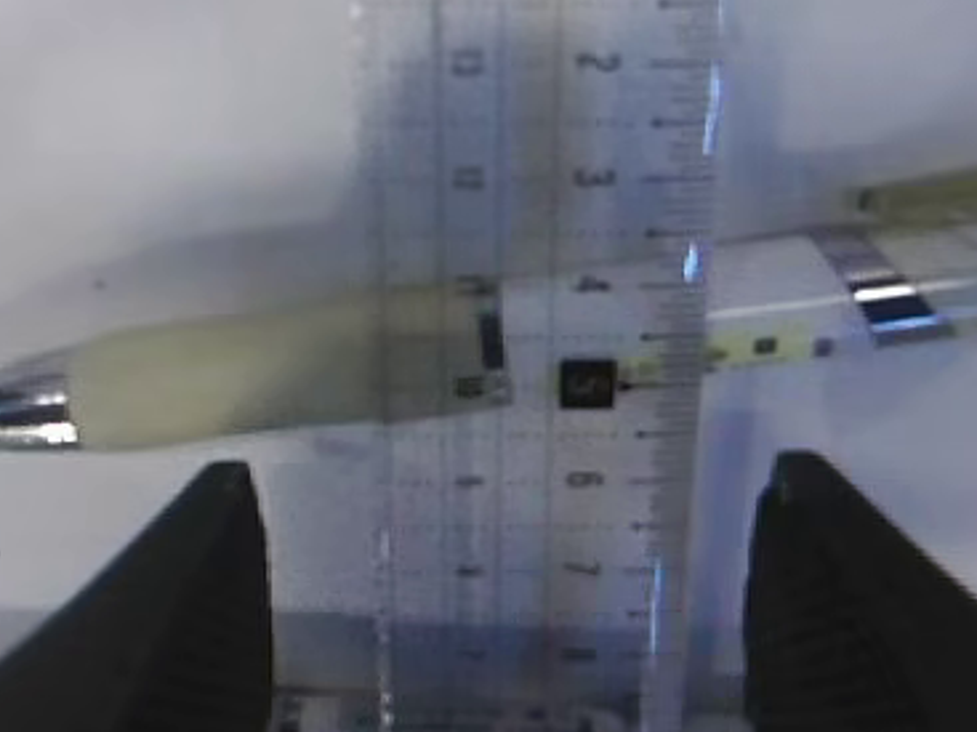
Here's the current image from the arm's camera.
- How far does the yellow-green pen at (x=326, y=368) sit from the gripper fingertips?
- About 20 mm from the yellow-green pen at (x=326, y=368).
